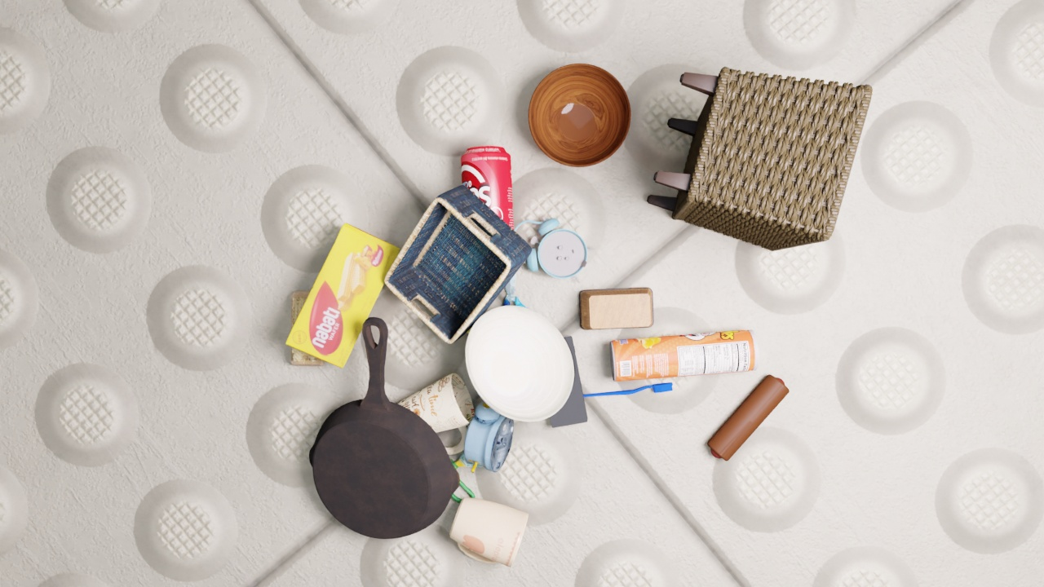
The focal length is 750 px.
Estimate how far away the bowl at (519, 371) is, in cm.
110.0
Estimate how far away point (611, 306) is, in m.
1.090
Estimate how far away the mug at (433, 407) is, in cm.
113.9
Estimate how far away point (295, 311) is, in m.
1.128
